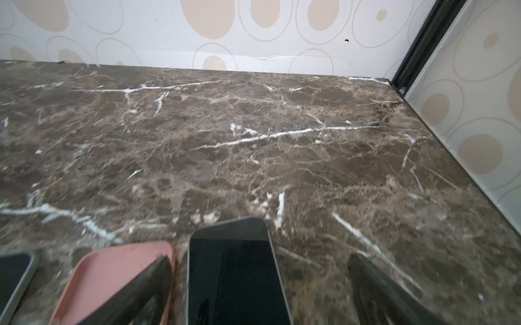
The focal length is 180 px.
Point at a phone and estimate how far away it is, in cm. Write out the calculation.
Pixel: (236, 292)
Edge pixels: (187, 271), (278, 271)
Apparent size = 278 − 187 = 91 px
Actual size ≈ 7.2 cm
Distance from the camera = focal length × actual size / apparent size = 180 × 7.2 / 91 = 14.2 cm
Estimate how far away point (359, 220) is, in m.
0.184
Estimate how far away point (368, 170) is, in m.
0.226
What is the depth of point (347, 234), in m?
0.175
